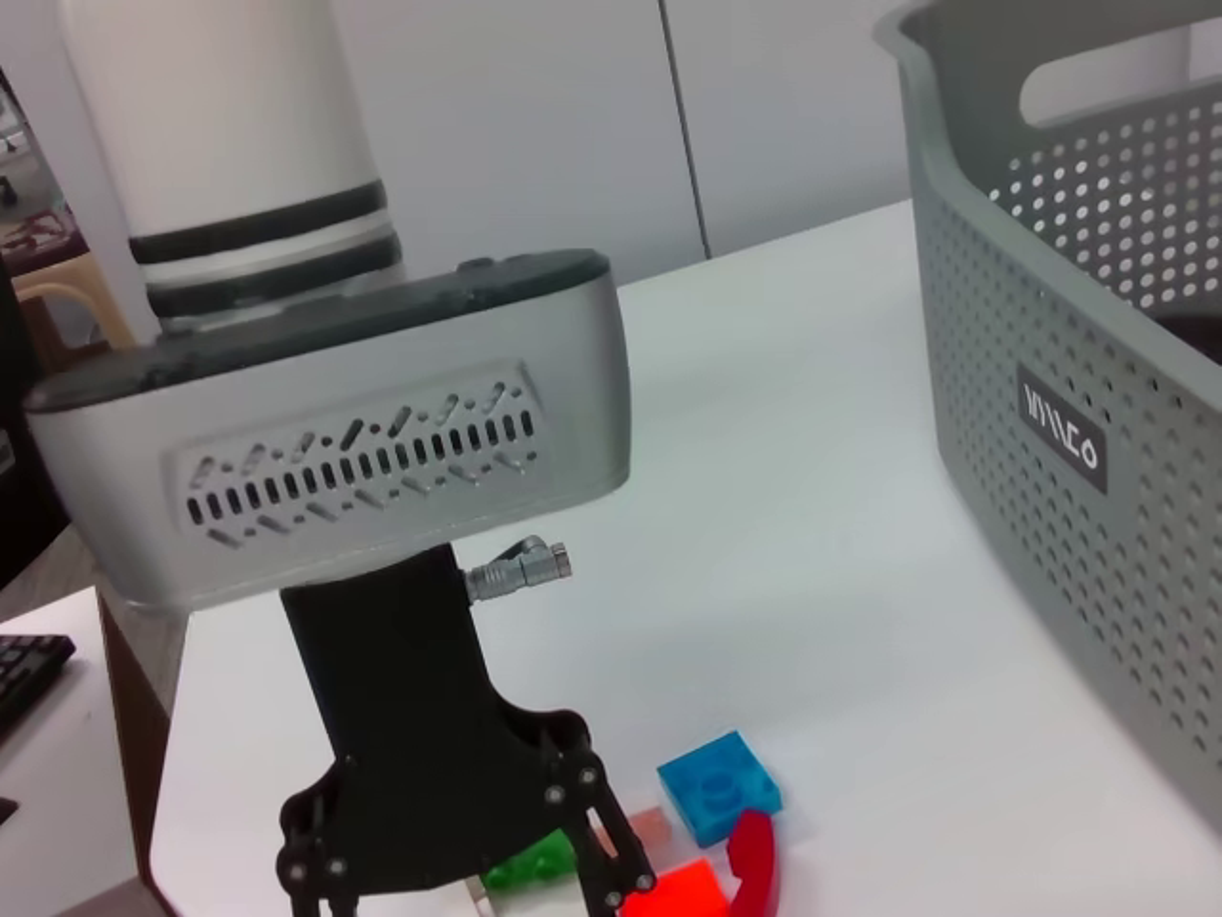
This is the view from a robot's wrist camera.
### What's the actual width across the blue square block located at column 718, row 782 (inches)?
approximately 1.2 inches

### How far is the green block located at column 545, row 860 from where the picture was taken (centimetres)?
approximately 38.4 centimetres

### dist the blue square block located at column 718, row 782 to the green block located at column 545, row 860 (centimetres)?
approximately 6.3 centimetres

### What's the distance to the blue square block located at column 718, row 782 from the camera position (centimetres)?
approximately 39.1 centimetres

